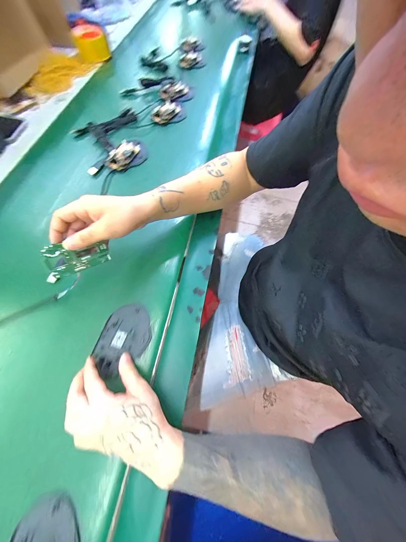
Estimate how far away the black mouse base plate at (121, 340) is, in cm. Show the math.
Edge pixels: (141, 305), (104, 380)
Real span ≈ 13.3 cm
Apparent span = √((141 - 104)² + (380 - 305)²) = 84 px
Focal length ≈ 190 px
Distance from the camera = focal length · real span / apparent span = 190 · 13.3 / 84 = 30.1 cm
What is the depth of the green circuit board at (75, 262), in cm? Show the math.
Edge pixels: (45, 264), (109, 251)
Real span ≈ 9.3 cm
Apparent span = √((109 - 45)² + (264 - 251)²) = 65 px
Distance from the camera = focal length · real span / apparent span = 190 · 9.3 / 65 = 27.2 cm
